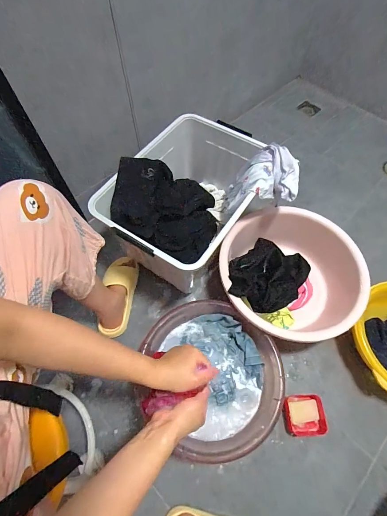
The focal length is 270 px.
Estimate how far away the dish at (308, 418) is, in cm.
68.2
